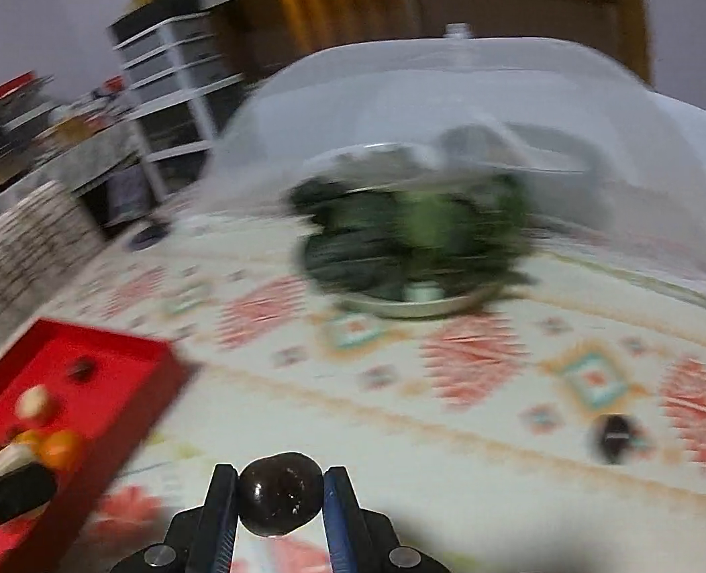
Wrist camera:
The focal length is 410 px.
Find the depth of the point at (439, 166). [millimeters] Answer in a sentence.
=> The point at (439, 166) lies at roughly 469 millimetres from the camera.
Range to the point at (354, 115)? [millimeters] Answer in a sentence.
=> Judging by eye, the point at (354, 115) is 495 millimetres from the camera.
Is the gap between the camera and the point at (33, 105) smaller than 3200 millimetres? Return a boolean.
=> true
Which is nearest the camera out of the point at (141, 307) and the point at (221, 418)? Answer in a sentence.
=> Between the point at (221, 418) and the point at (141, 307), the nearer to the camera turns out to be the point at (221, 418).
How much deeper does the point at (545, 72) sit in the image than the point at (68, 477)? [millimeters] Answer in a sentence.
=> Compared with the point at (68, 477), the point at (545, 72) is farther from the lens by 181 millimetres.
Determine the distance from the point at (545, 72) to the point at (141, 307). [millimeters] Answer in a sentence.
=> distance from the point at (545, 72) to the point at (141, 307) is roughly 505 millimetres
